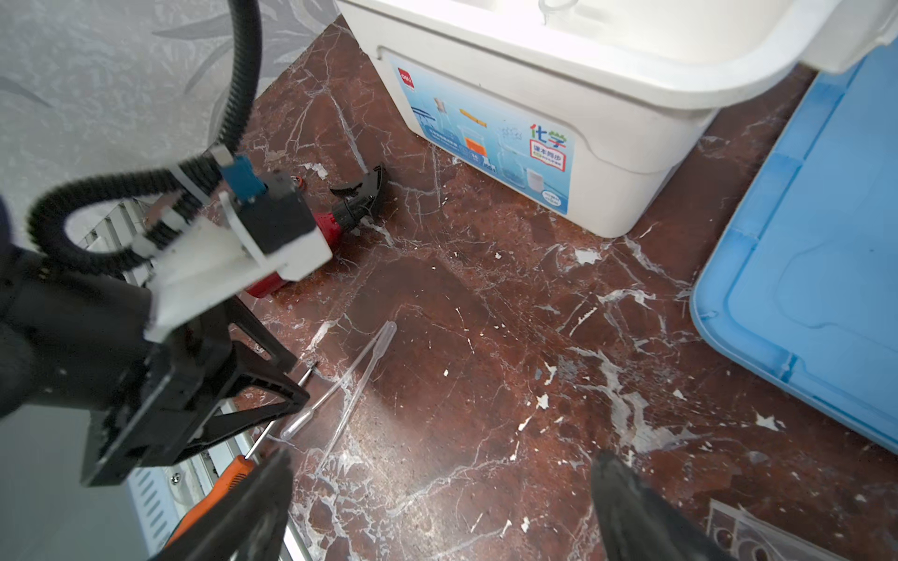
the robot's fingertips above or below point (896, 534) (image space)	above
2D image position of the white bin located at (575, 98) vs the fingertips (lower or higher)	higher
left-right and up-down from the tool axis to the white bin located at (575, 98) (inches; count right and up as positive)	(+3.0, +3.7)
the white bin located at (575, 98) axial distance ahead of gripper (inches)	5.2
